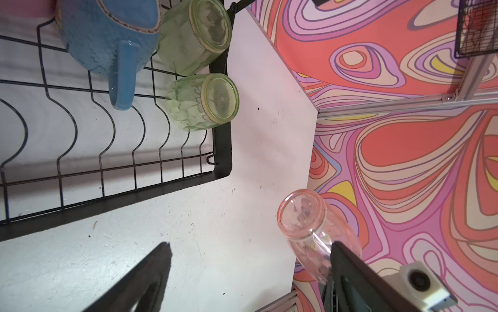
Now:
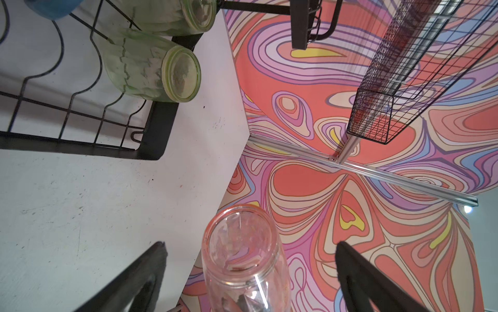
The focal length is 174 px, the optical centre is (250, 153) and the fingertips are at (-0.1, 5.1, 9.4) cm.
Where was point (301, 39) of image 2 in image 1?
out of view
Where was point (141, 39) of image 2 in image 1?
[184, 85]
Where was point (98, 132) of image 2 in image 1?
[183, 168]
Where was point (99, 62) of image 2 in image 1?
[166, 117]
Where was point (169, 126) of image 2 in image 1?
[229, 143]
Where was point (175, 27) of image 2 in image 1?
[203, 59]
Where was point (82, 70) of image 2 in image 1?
[159, 128]
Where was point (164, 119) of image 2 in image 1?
[224, 139]
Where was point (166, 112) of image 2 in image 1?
[224, 131]
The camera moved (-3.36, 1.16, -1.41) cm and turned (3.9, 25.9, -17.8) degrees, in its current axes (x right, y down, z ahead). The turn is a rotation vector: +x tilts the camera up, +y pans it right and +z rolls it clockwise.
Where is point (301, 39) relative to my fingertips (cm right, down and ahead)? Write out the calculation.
In image 1: out of view, so can't triangulate
Depth: about 20.9 cm
Right of the camera: about 6.1 cm
Down from the camera: about -12.7 cm
Offset = (right, down, depth) - fingertips = (6.1, -12.7, 20.9) - (-0.1, 5.1, 9.4) = (6.2, -17.8, 11.5) cm
Would the fingertips close on that exact spot? no
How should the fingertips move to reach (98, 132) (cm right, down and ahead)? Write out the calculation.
In image 1: (183, 168)
Lens distortion: small
With the camera's turn undone = (183, 168) rotated by (-3.9, -25.9, 17.8) degrees = (60, 143)
Shift in x = 60 - 98 = -38 px
Pixels from centre = 60 - 250 = -190 px
Depth = (focal length * move right - pixels from centre * move ahead) / shift = (174 * (-3.36) - (-190) * (-1.41)) / (-38) = (-584.64 - 267.9) / (-38) = -852.54 / (-38) = 22.4 cm
Right of the camera = (x - centre x) * depth / focal length = (98 - 250) * 22.4 / 174 = -19.6 cm
Down from the camera = (y - centre y) * depth / focal length = (132 - 153) * 22.4 / 174 = -2.7 cm
Offset = (right, down, depth) - fingertips = (-19.6, -2.7, 22.4) - (-0.1, 5.1, 9.4) = (-19.5, -7.8, 13.0) cm
Would the fingertips close on that exact spot? no
